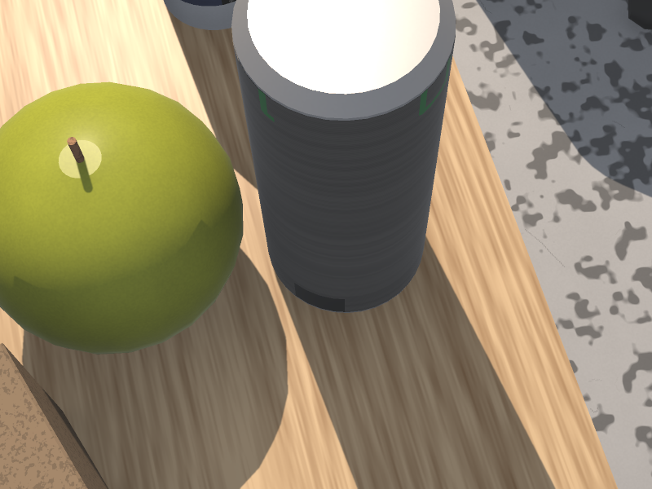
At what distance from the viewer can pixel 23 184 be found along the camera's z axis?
12.13 inches

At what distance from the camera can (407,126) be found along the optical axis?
26.4 centimetres

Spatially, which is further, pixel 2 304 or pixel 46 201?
pixel 2 304

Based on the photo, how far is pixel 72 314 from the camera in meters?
0.313

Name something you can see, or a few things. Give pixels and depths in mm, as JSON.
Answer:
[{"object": "can", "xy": [344, 138], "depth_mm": 259}]

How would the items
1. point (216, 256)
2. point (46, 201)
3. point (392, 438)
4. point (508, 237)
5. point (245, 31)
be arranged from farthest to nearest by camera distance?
point (508, 237), point (392, 438), point (216, 256), point (46, 201), point (245, 31)

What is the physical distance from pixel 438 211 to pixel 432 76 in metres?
0.134

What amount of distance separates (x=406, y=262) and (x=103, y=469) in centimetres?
11.6

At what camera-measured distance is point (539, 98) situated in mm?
404

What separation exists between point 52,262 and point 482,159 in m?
0.161

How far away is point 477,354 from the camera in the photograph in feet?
1.194

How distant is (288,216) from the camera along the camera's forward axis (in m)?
0.310

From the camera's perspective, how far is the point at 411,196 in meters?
0.303

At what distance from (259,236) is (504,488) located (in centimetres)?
11.7

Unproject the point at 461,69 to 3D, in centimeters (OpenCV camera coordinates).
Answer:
(5.0, -6.5, 40.9)

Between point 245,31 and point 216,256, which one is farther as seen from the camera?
point 216,256

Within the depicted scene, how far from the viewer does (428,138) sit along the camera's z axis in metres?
0.281

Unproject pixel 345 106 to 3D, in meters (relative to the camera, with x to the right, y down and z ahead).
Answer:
(0.004, -0.031, 0.250)
